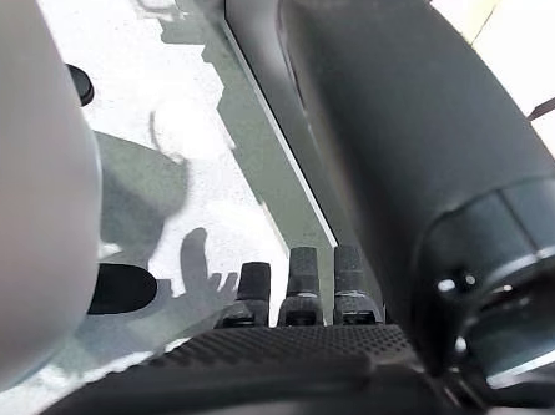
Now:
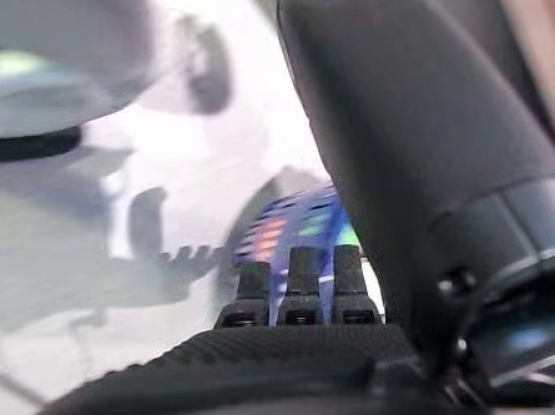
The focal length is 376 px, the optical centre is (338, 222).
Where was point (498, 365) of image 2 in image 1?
on the gripper
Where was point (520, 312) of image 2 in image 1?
on the gripper
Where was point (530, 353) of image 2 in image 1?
on the gripper
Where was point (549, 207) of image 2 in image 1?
on the gripper
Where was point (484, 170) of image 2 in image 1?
on the gripper
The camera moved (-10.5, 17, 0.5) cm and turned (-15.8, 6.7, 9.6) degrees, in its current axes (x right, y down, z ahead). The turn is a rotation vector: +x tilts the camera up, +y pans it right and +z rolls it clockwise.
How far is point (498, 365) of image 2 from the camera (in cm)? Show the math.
Match in image 1: it moves with the camera, so can't triangulate
Estimated depth ≈ 5.5 cm
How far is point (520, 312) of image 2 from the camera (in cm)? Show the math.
Match in image 1: it moves with the camera, so can't triangulate
Estimated depth ≈ 5.7 cm
